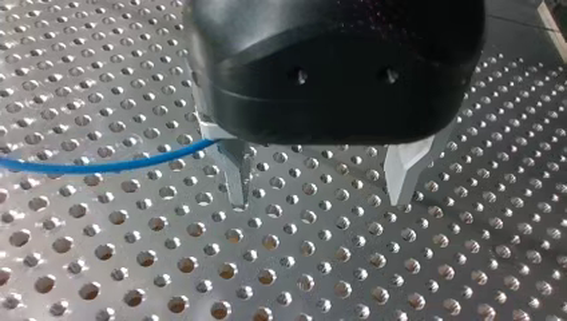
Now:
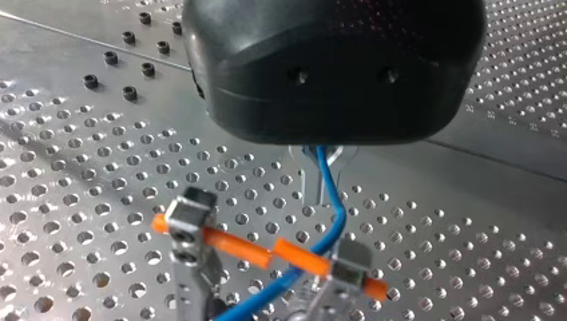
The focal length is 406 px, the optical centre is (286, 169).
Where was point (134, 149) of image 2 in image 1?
out of view
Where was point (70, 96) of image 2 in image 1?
out of view
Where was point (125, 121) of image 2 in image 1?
out of view
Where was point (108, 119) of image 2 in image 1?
out of view
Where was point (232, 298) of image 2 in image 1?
hidden
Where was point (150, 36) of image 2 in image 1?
out of view
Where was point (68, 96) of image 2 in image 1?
out of view
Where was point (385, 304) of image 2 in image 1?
hidden
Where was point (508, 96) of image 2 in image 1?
out of view
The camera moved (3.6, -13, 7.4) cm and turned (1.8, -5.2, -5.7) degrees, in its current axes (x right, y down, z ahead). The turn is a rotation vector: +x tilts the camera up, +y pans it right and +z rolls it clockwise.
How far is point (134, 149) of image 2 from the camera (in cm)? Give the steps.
In image 1: out of view, so can't triangulate
Depth ≈ 27.5 cm
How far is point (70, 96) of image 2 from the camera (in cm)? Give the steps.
In image 1: out of view, so can't triangulate
Depth ≈ 29.3 cm
